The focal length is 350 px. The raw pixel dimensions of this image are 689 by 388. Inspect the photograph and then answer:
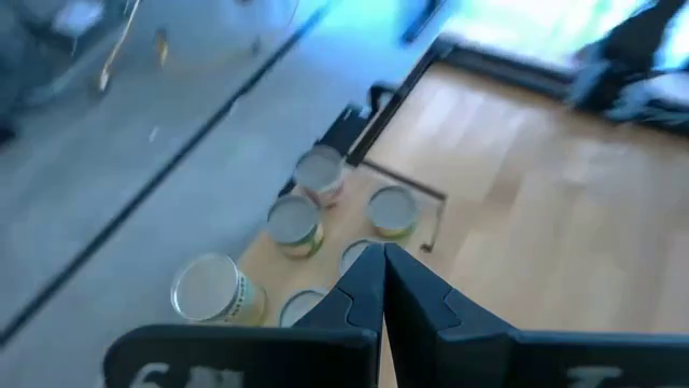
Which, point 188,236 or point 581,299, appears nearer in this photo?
point 581,299

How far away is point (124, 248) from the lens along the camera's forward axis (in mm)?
1664

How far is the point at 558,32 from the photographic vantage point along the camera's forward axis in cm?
82.9

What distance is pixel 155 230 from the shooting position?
1698 millimetres

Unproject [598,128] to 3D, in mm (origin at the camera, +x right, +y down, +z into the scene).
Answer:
(492, -136, 677)

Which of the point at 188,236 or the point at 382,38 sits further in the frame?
the point at 382,38

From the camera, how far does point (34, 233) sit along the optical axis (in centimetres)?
177.1

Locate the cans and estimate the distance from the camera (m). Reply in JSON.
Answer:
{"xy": [293, 220], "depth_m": 0.420}

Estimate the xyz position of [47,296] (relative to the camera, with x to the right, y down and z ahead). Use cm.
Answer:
(-137.1, 45.3, 157.5)

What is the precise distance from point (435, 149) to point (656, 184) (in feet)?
1.259

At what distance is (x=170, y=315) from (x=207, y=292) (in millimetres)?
1341

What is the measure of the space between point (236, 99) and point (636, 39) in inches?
77.12

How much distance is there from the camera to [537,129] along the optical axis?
0.692 metres

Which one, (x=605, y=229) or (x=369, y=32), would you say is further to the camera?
(x=369, y=32)

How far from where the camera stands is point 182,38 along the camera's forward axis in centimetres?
252.6

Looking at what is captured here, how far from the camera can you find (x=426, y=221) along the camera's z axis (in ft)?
1.993

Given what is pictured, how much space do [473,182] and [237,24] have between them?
249.4cm

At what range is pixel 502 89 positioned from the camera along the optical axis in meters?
0.758
